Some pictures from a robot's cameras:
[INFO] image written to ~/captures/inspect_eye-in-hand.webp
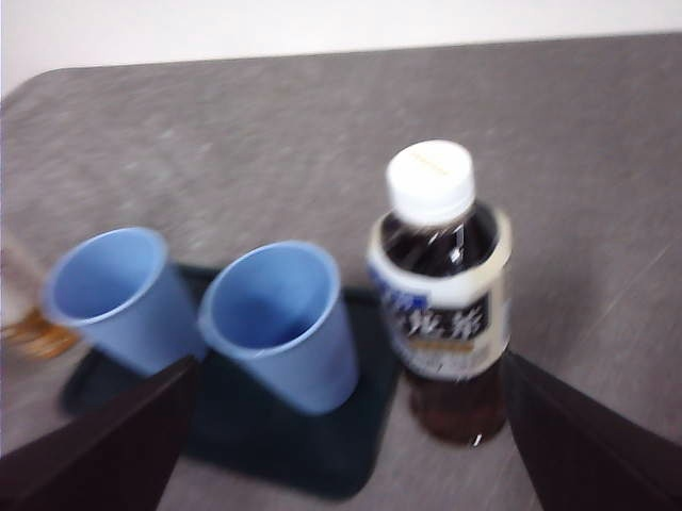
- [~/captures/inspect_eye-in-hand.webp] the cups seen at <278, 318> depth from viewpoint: 34 centimeters
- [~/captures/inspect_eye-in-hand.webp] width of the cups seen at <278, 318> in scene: 11 centimeters
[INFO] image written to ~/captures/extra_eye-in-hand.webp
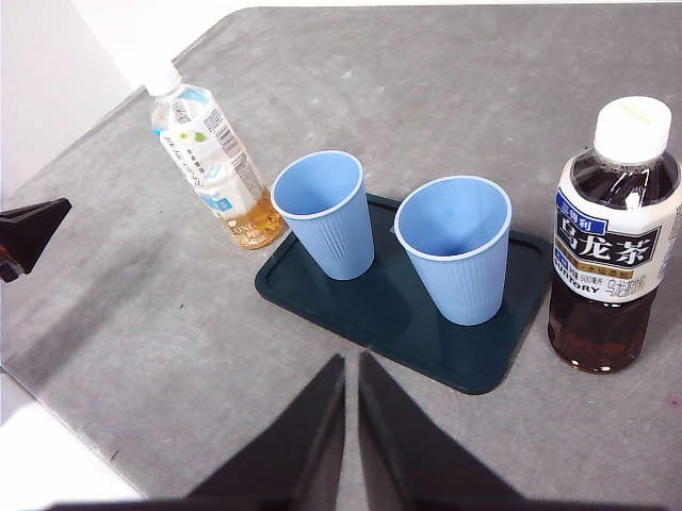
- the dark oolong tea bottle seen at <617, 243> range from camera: 25 centimeters
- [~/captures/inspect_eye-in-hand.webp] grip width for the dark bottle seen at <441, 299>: 5 centimeters
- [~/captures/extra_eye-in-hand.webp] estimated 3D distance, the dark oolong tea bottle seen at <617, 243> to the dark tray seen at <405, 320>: 21 centimeters
